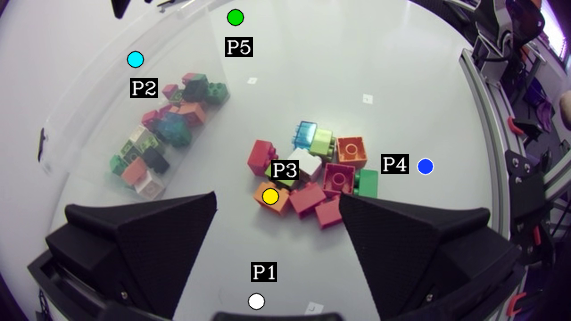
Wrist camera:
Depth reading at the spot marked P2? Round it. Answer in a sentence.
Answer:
Its depth is about 0.14 meters.
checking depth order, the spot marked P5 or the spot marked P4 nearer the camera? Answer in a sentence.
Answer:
The spot marked P4 is the nearer one.
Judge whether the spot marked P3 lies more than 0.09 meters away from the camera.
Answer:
yes
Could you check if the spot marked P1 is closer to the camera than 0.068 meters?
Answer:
no
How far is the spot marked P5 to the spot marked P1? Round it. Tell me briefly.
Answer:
Around 0.71 meters.
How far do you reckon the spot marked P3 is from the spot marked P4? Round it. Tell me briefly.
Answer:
Roughly 0.19 meters.
